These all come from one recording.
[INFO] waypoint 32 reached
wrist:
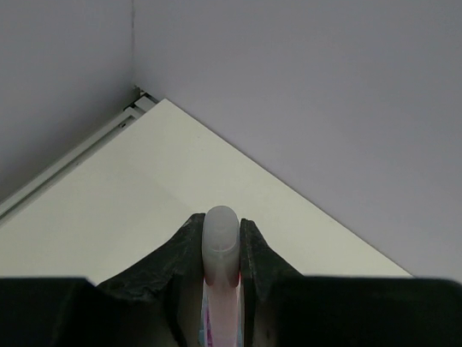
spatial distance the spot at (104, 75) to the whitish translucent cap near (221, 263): 37.9 centimetres.
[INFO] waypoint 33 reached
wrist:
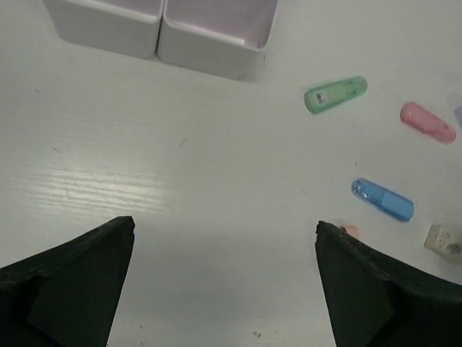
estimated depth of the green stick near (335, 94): 38.9 centimetres.
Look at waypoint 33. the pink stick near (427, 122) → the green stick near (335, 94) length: 13.5 centimetres.
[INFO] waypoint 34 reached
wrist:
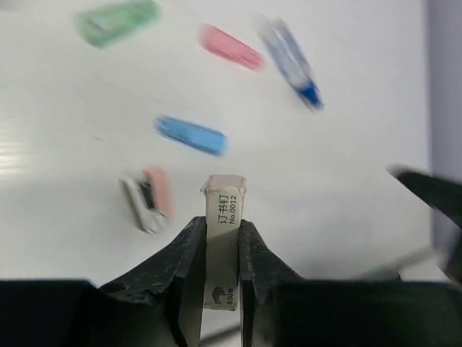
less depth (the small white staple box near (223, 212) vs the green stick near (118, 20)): The small white staple box.
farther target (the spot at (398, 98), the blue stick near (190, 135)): The spot at (398, 98).
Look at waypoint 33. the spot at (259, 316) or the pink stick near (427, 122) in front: The spot at (259, 316).
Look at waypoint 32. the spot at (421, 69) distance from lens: 27.0 centimetres.
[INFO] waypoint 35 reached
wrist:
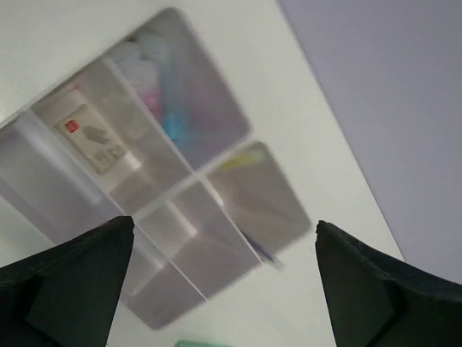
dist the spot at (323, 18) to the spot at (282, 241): 26.0 centimetres.
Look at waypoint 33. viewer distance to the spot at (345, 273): 10.6 centimetres.
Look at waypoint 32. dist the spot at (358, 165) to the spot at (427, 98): 10.5 centimetres.
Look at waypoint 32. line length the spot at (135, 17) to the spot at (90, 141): 16.2 centimetres.
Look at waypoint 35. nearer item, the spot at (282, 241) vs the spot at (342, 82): The spot at (282, 241).
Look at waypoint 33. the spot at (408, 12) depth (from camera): 45.2 centimetres.
